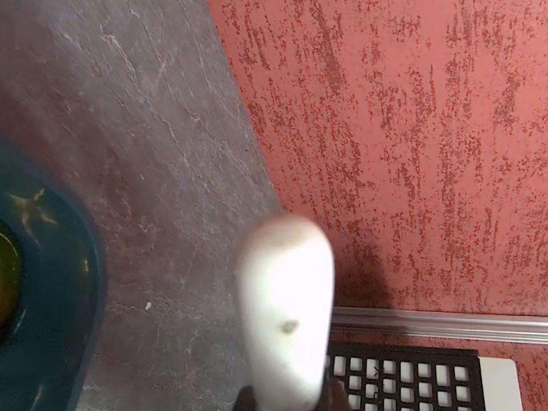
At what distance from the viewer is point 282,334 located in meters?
0.070

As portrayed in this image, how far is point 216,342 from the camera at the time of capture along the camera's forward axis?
1.478ft

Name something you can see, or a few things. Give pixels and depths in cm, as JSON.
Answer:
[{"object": "box", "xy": [68, 251], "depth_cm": 19.6}, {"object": "white handle", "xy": [289, 313], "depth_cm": 6.8}]

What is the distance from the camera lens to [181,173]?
1.260 feet

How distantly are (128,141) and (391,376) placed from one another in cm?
39.9

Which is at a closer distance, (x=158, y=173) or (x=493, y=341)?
(x=158, y=173)

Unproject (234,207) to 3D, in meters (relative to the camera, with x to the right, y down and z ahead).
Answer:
(-0.048, 0.001, 0.494)

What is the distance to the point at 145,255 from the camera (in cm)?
33.5

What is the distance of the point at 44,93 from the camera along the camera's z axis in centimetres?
24.5

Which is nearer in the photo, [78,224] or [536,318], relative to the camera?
[78,224]

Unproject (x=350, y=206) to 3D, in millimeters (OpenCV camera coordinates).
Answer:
(120, 0, 630)

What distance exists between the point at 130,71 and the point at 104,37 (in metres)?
0.032

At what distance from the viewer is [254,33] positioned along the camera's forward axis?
1.514 ft

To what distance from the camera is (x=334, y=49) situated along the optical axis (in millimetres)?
453

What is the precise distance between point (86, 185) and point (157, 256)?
0.093 meters

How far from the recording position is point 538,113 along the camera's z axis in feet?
1.478

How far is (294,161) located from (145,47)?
0.296 m

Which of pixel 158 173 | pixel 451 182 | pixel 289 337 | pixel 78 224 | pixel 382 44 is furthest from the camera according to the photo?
pixel 451 182
